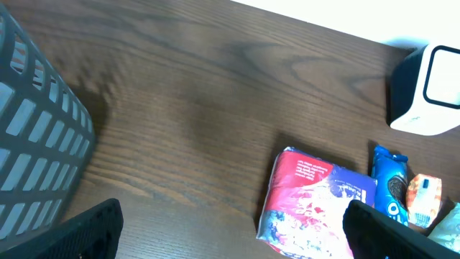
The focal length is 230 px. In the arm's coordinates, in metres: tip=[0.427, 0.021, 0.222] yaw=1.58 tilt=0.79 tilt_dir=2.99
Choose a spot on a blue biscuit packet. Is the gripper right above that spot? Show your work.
Blue biscuit packet: pixel (390, 166)
Where the gripper would land: (203, 208)
Error right in the image ~ 0.265 m
Error up in the image ~ 0.059 m
Image right, in the arm's axes = (cos(yaw), sin(yaw)) = (cos(1.58), sin(1.58)) = (-0.009, 1.000)
Image up, in the arm's axes = (-sin(yaw), cos(yaw)) = (-1.000, -0.009)
Move = error right * image right + error up * image up = 0.265 * (-0.009, 1.000) + 0.059 * (-1.000, -0.009) = (-0.061, 0.264) m
Target = tip + move = (0.427, 0.021) + (-0.061, 0.264) = (0.366, 0.285) m
Distance to move = sqrt((-0.061)**2 + 0.264**2) = 0.271 m
Lined up (within 0.02 m)? 0.271 >= 0.02, so no
